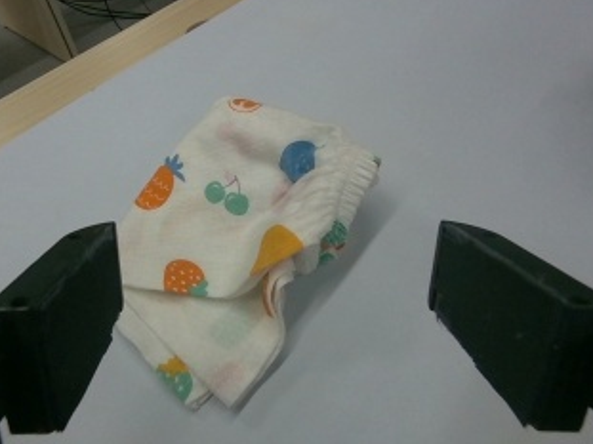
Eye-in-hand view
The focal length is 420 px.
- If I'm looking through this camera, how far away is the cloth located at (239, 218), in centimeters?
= 25
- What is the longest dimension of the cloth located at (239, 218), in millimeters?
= 165
